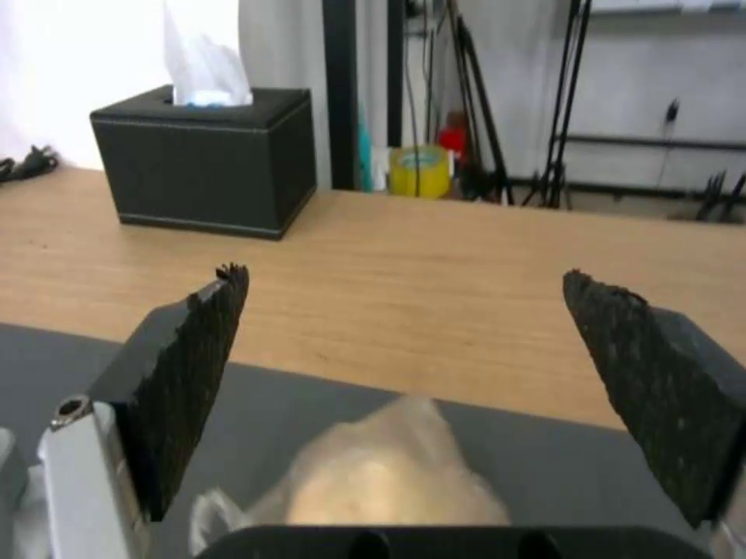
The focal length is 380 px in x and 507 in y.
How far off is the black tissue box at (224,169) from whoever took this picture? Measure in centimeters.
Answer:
About 37.9 centimeters.
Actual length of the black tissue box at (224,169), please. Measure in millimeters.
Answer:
About 229 millimeters.
